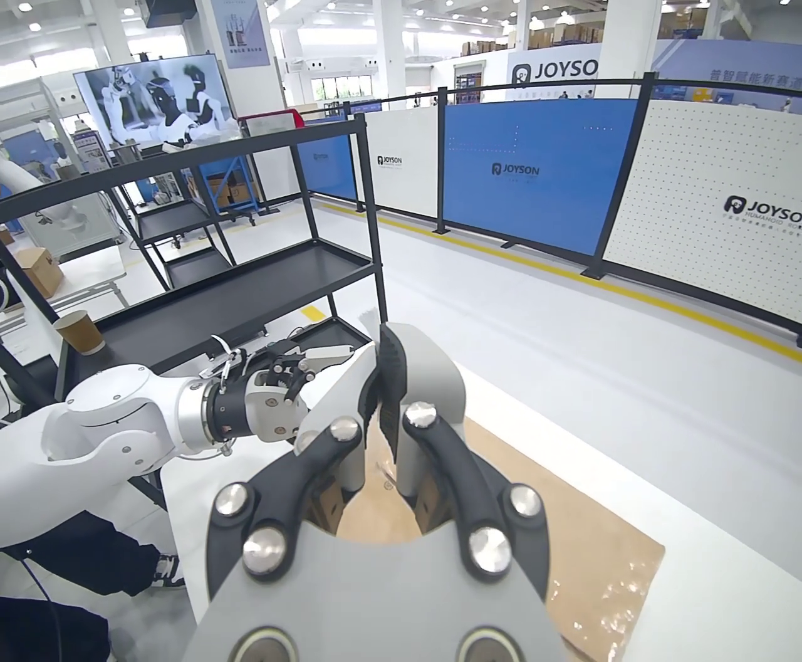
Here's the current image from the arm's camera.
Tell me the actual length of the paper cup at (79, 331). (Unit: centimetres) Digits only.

9.6

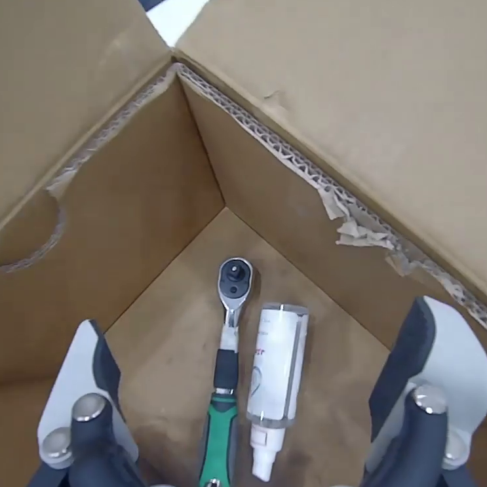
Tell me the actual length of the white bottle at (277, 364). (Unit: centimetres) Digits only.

14.1

